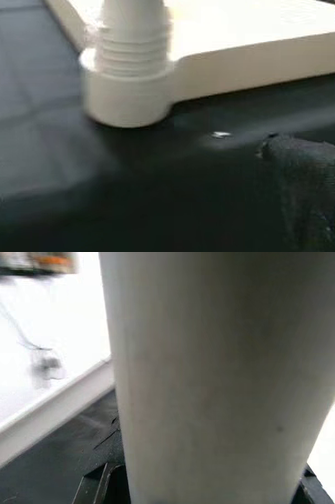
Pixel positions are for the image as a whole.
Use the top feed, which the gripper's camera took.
### i need the depth for the corner socket located at (129, 86)
[A] 13.8 cm
[B] 6.8 cm
[C] 28.1 cm
C

### depth from camera for point (74, 238)
[A] 57.1 cm
[B] 125.5 cm
[C] 26.0 cm
C

### Depth estimate for point (10, 173), please.
[A] 16.5 cm
[B] 25.8 cm
[C] 63.1 cm
[D] 40.3 cm
B

### what is distance of point (140, 211) to the camera
[A] 43.1 cm
[B] 27.1 cm
B

